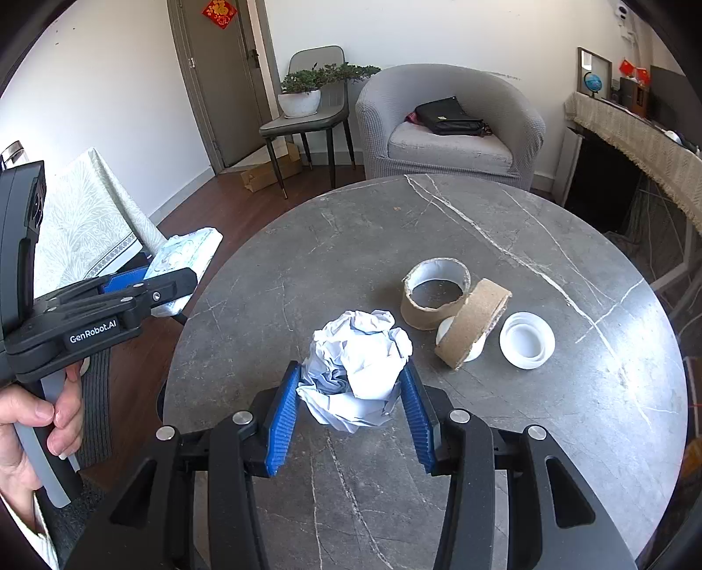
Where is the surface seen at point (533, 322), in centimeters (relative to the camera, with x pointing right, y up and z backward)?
(12.8, -1.9, -15.7)

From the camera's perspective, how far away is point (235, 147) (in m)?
2.045

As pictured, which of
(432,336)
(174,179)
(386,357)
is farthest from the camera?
(174,179)

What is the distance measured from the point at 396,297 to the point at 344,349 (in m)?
0.099

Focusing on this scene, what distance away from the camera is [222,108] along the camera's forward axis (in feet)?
5.682

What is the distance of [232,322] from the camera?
200 millimetres

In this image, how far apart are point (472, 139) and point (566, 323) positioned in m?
1.016

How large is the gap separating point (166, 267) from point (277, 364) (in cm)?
10.9

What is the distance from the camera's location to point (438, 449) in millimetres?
64

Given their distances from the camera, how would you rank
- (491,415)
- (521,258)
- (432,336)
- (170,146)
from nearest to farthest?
(491,415) < (432,336) < (521,258) < (170,146)

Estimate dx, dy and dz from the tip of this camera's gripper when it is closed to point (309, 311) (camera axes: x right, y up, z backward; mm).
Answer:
(-32, 24, -69)

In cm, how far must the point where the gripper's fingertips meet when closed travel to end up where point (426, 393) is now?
5.1

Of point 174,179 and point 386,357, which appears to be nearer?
point 386,357

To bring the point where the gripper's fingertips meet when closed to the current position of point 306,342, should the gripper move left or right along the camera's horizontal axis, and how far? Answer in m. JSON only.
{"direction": "left", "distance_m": 0.031}

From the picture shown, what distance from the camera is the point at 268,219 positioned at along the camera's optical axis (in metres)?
1.294

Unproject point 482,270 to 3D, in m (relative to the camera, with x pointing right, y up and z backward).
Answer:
(0.110, 0.021, -0.204)

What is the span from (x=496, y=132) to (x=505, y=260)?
1.071m

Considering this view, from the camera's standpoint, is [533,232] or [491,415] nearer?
[491,415]

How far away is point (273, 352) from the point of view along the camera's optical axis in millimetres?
178

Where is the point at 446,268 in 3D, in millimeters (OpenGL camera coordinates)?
(72, 20, -193)

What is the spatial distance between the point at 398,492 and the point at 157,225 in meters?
2.169

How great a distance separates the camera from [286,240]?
26.2 cm

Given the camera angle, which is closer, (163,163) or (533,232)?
(533,232)

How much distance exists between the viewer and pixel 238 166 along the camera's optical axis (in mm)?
2019

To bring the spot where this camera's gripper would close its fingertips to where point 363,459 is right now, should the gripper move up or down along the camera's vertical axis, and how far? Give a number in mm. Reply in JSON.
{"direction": "down", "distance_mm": 52}

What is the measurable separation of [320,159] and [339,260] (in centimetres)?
166.9

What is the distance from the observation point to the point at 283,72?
47.49 inches
